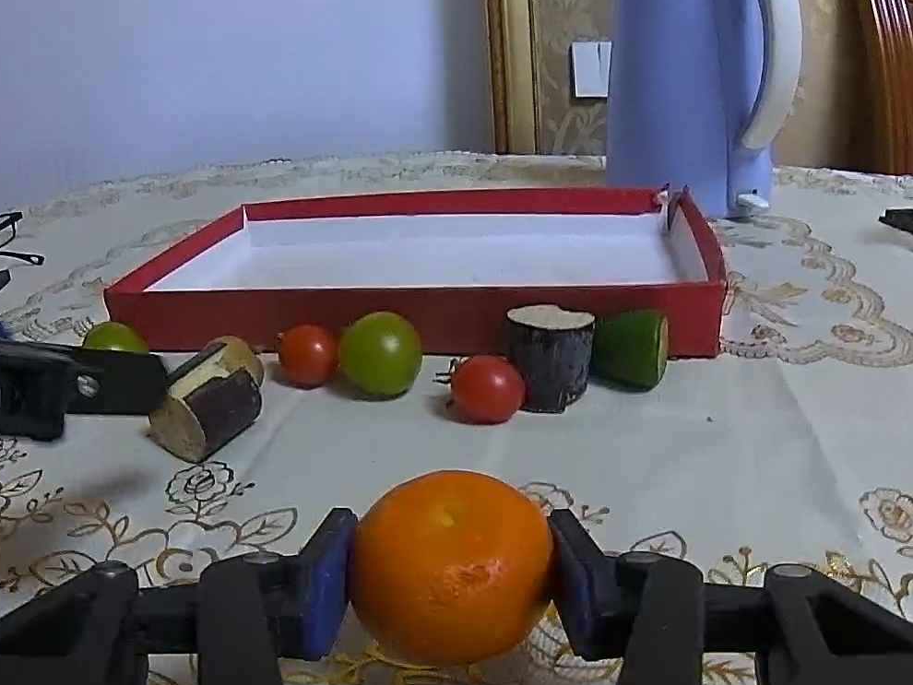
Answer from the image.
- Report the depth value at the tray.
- 44.3 cm
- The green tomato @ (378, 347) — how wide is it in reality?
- 3.4 cm
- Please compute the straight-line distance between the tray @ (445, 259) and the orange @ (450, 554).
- 34.3 cm
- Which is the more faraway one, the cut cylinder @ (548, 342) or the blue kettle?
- the blue kettle
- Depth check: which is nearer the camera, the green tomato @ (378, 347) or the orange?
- the orange
